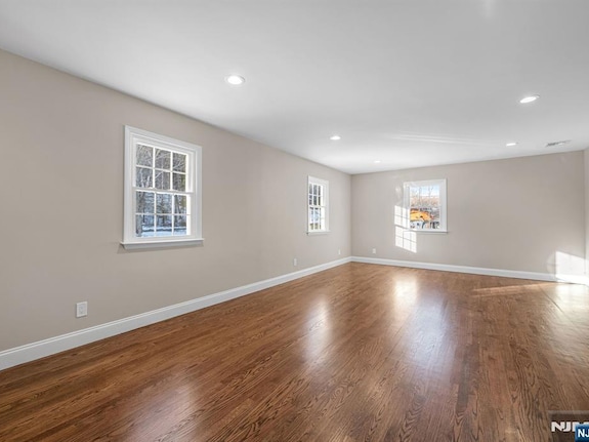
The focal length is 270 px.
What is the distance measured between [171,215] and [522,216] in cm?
678

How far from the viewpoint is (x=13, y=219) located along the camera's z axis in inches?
87.0

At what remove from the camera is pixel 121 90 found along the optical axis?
2.87 m

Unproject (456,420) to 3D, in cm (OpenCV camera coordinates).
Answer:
(97, 120, 167)

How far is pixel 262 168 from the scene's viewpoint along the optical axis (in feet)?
16.0

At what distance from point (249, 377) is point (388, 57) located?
2.84m

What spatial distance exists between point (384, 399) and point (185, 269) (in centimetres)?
273

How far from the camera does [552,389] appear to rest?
199cm

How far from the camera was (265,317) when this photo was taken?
11.2ft

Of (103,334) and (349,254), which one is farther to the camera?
(349,254)

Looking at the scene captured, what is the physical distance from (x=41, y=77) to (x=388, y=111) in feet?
11.9

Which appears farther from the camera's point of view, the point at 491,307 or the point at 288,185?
the point at 288,185

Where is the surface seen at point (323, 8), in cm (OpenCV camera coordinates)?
(18, -139, 178)

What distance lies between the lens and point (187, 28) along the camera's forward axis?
1.95 metres

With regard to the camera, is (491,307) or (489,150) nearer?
(491,307)

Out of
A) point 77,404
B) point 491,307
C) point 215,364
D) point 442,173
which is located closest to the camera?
point 77,404

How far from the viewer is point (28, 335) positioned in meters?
2.28

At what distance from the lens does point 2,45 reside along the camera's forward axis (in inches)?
83.0

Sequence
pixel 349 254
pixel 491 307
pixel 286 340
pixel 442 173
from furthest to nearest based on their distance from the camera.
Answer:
pixel 349 254
pixel 442 173
pixel 491 307
pixel 286 340

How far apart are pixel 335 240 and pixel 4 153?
245 inches

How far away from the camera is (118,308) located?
9.45ft

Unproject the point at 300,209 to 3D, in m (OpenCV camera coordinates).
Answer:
(0.12, -0.24, 5.85)

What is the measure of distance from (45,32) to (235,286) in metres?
3.48
